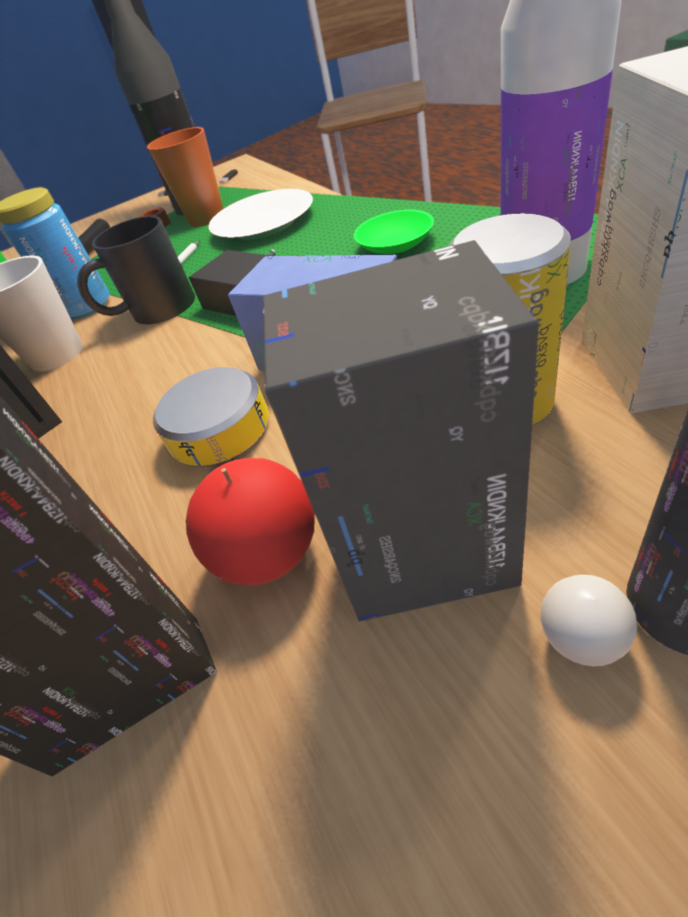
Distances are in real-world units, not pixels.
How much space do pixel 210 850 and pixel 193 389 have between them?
295mm

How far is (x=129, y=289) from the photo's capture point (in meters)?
0.548

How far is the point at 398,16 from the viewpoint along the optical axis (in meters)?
2.083

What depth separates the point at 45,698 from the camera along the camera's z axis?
0.225 m

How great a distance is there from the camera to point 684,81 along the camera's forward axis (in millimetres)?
239

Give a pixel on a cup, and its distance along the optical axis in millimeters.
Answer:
(35, 315), 511 millimeters

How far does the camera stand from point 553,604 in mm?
233

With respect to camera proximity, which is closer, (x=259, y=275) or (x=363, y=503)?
(x=363, y=503)

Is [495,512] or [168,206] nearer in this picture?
[495,512]

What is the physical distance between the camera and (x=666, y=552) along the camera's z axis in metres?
0.205

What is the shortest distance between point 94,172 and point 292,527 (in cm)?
390.4

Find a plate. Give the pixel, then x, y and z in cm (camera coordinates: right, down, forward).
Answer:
(261, 214), at (-11.7, -34.4, 73.1)

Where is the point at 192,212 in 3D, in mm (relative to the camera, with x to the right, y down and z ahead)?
(-218, -352, 743)

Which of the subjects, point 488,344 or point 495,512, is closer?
point 488,344

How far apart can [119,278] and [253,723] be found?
0.467m

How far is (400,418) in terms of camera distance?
0.183 meters

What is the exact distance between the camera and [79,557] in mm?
193

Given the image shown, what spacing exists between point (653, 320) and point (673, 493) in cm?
14.7

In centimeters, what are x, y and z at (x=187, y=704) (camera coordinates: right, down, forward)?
(-8.1, 12.8, 27.0)
